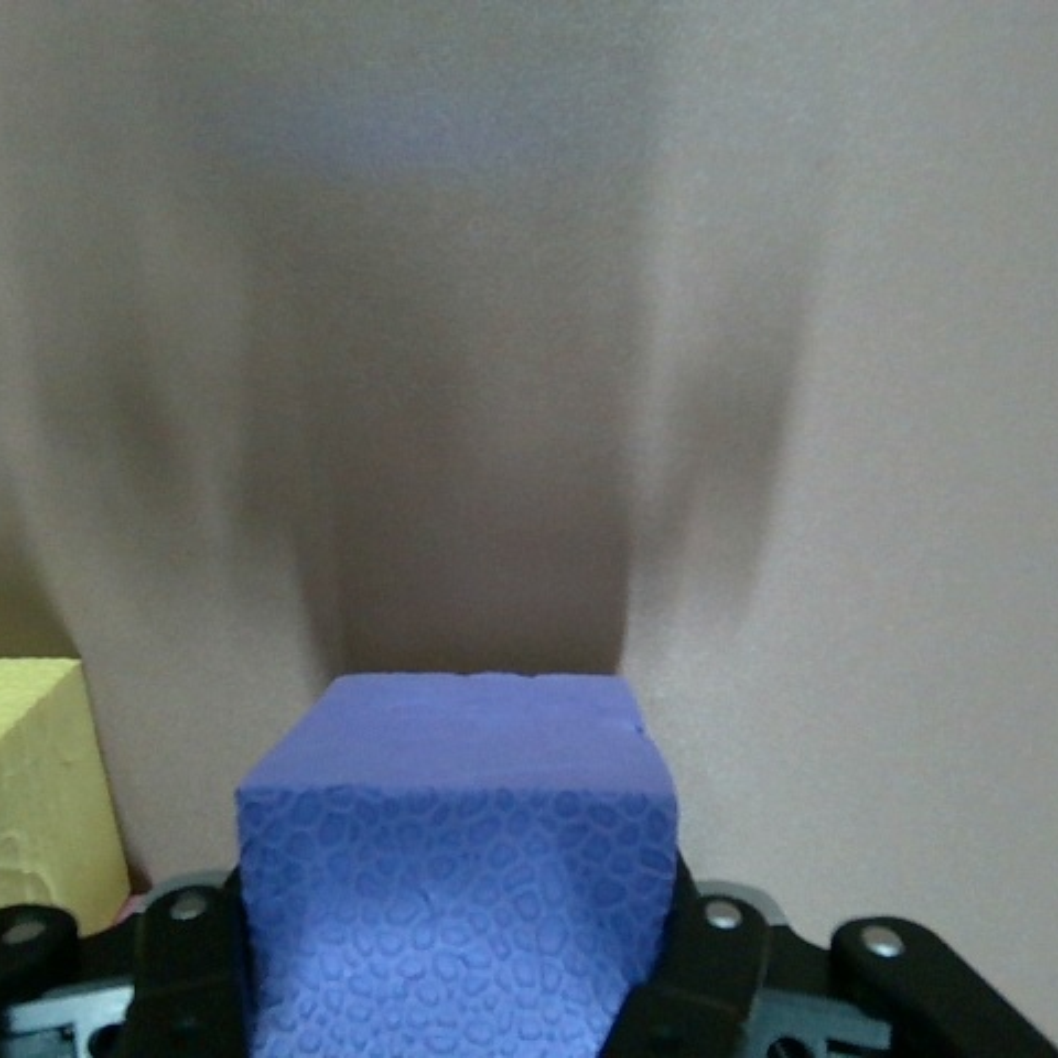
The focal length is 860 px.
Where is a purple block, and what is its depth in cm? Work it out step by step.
Location: (457, 838)
Edges: (241, 866), (675, 866)
Apparent span = 675 - 241 = 434 px
Physical span ~ 5.8 cm
Depth = focal length * physical span / apparent span = 860 * 5.8 / 434 = 11.5 cm
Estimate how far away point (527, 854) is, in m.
0.114
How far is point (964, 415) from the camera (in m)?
0.164
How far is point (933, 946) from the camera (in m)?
0.107
